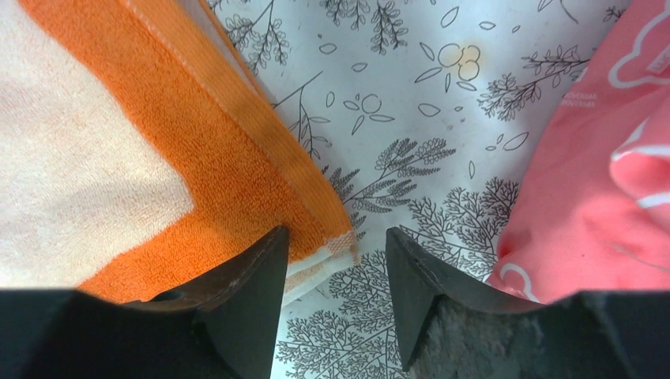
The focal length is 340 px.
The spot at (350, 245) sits 0.157 meters from the camera.
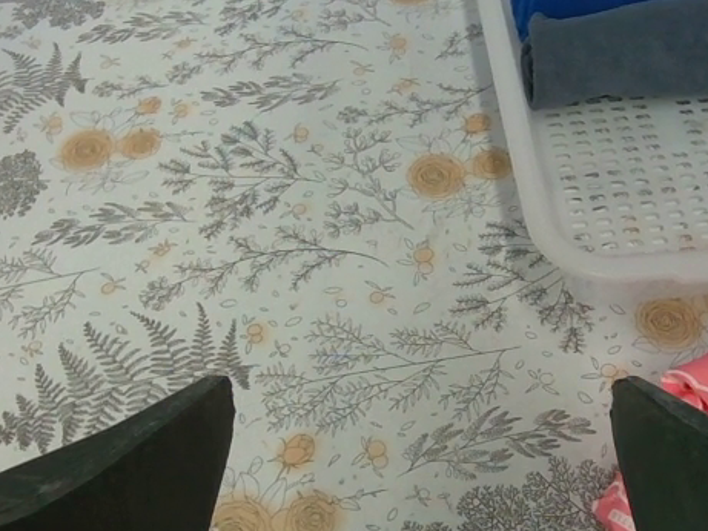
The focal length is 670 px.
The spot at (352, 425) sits 0.379 meters from the camera.
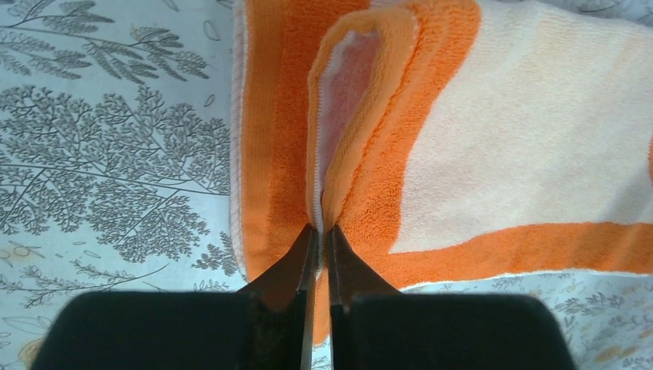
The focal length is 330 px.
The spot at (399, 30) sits 0.135 meters from the camera.
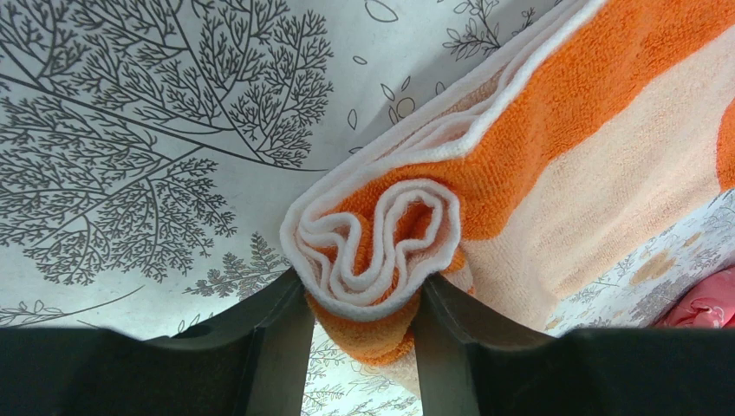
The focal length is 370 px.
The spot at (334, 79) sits 0.109 meters from the camera.
